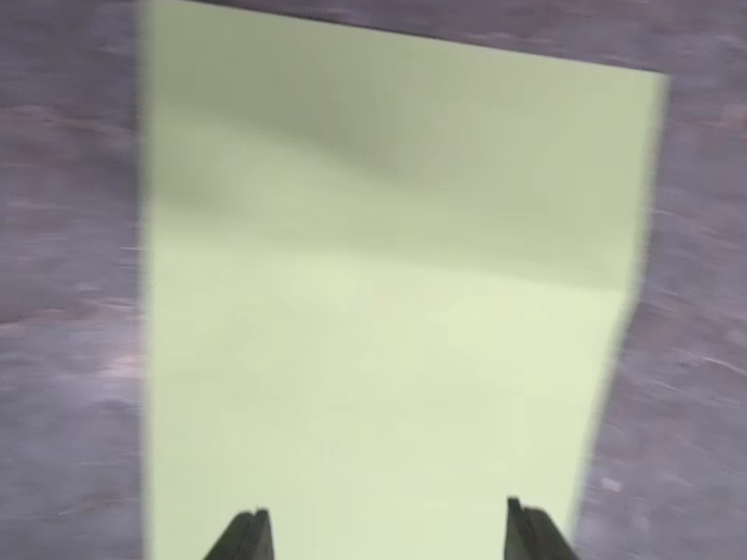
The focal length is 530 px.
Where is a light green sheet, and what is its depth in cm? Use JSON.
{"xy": [396, 191], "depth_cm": 15.4}
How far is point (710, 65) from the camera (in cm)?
16.0
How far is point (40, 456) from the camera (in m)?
0.16
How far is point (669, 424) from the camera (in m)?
0.19
